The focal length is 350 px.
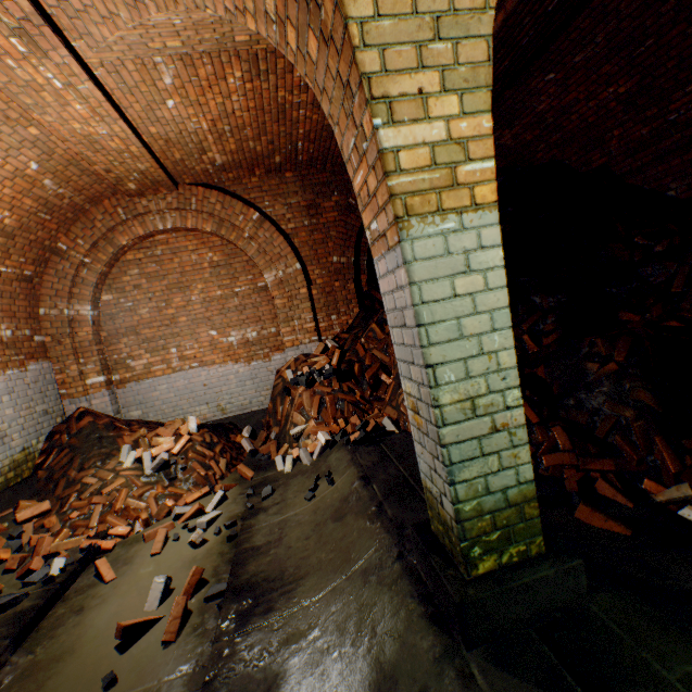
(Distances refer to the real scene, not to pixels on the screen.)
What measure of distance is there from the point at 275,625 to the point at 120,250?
6.28 m

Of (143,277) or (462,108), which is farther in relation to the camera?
(143,277)

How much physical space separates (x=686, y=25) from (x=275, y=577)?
6.75 metres

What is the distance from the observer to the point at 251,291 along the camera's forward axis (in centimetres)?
676

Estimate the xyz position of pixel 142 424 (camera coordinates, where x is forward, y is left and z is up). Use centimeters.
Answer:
(630, 367, -142)

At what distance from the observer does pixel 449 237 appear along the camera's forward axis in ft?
4.94

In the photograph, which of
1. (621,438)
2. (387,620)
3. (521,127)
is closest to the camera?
(387,620)

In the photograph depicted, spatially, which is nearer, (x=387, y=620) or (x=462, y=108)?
(x=462, y=108)

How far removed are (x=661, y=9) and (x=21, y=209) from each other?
8026 millimetres

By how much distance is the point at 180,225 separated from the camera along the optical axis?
621 centimetres

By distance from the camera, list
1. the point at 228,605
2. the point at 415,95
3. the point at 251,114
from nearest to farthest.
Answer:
the point at 415,95 < the point at 228,605 < the point at 251,114

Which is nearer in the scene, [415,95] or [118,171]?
[415,95]

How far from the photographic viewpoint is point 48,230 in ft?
17.8

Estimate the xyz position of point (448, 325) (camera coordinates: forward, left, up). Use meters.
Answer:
(1.54, -0.45, 0.09)

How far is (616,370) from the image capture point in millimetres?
3305

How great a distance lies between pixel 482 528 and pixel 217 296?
20.3ft

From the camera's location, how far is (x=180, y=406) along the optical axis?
665cm

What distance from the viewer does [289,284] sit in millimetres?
6419

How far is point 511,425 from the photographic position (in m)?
1.62

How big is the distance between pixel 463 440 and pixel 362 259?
561cm

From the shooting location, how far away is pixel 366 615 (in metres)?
2.00

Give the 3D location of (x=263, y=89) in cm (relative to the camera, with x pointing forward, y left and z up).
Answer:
(412, 98, 305)

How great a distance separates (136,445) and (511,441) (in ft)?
18.7
